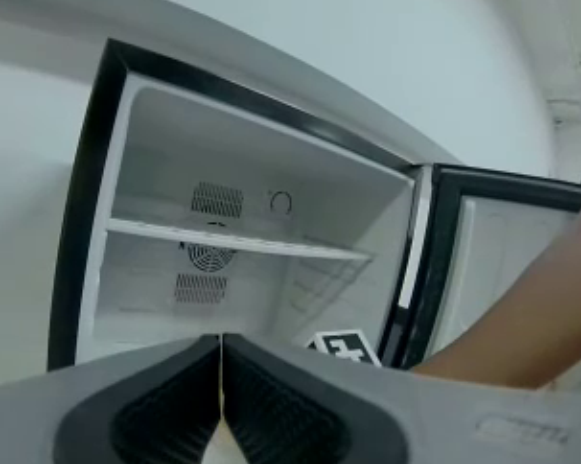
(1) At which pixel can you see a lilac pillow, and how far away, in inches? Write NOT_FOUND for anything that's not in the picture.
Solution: NOT_FOUND
(2) Please identify which of the spot at 417,98 and the spot at 106,259 is nearest the camera. Reply in plain English.
Solution: Pretty sure it's the spot at 106,259.
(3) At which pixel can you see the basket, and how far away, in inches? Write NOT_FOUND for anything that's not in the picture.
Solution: NOT_FOUND
(4) Compared with the spot at 432,217, is the open fridge at pixel 231,244 farther from the camera? True or false? Write NOT_FOUND for anything that's not in the picture.
Solution: false
